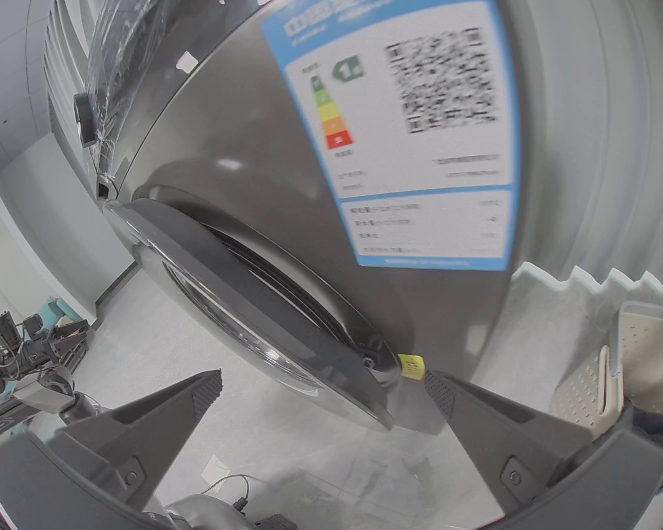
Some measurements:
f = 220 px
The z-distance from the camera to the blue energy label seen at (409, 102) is 4.8 cm.
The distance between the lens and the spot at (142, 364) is 97.6 cm.
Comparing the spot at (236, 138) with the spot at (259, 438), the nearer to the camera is the spot at (236, 138).
